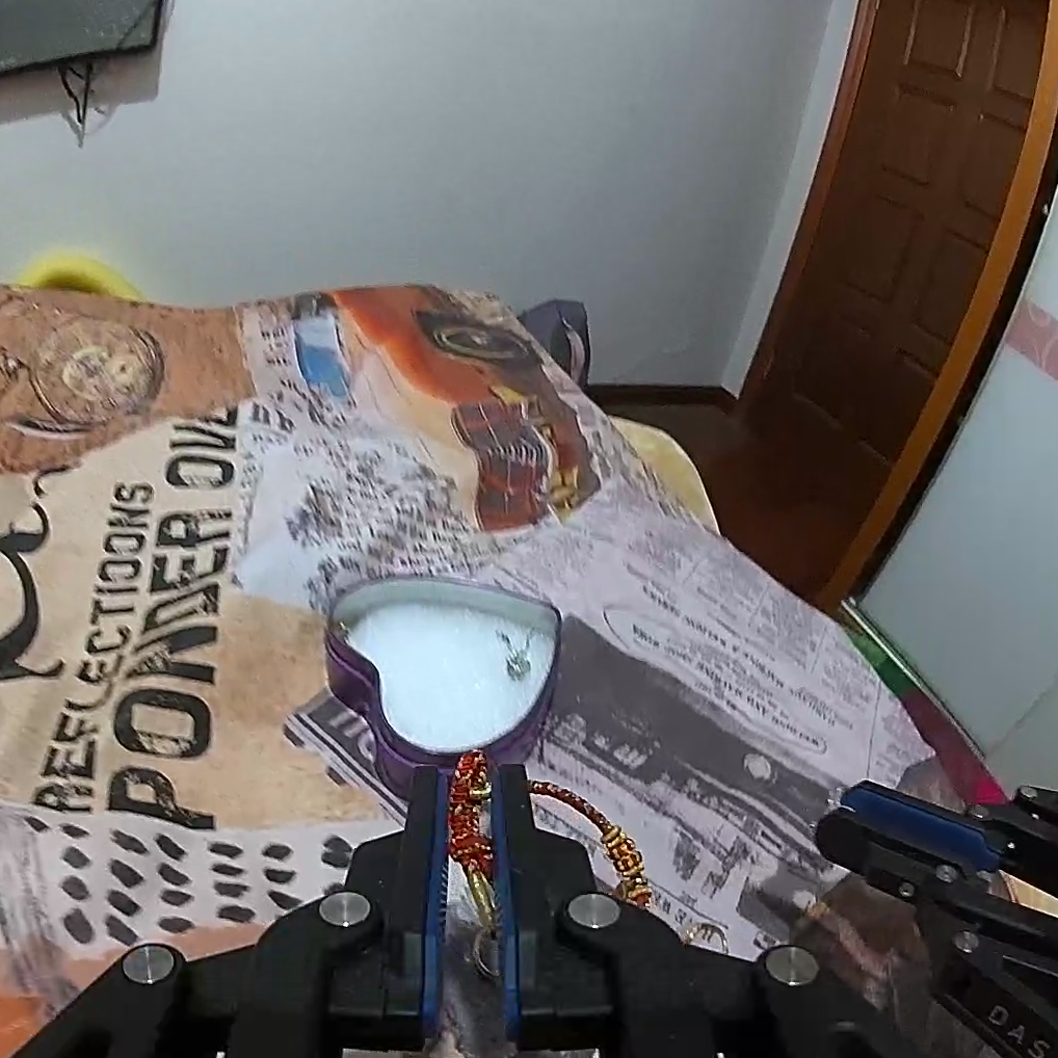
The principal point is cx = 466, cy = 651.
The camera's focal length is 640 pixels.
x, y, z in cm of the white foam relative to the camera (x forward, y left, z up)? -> (25.3, 0.9, -2.7)
